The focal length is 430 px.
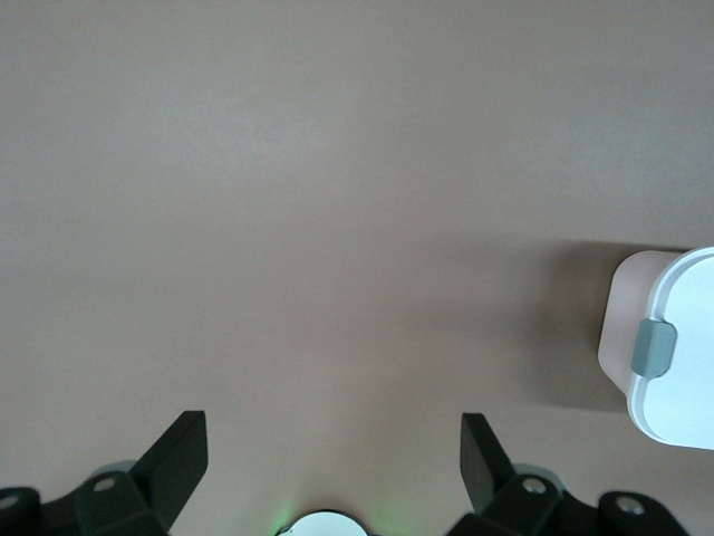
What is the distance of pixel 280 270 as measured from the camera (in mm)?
634

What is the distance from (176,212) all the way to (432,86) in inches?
15.72

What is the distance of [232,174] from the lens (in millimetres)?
610

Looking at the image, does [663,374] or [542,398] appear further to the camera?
[542,398]

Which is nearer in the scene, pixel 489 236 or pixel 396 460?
pixel 489 236

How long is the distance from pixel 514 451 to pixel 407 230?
15.30 inches

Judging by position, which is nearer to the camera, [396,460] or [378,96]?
[378,96]

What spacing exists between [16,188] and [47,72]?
0.17 meters

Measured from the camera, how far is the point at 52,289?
25.79 inches

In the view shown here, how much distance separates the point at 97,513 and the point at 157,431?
0.69 m

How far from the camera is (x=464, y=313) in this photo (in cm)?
63.6

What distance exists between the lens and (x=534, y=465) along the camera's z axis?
26.74 inches

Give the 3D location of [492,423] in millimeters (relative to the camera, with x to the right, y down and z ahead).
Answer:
(205, 234, 668)

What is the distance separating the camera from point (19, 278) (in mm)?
654

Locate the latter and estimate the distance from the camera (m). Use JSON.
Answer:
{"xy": [653, 346], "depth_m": 0.473}

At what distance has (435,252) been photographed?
620mm

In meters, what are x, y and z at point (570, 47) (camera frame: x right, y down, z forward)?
(0.274, -0.294, 0.559)

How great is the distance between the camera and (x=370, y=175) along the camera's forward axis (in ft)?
1.98
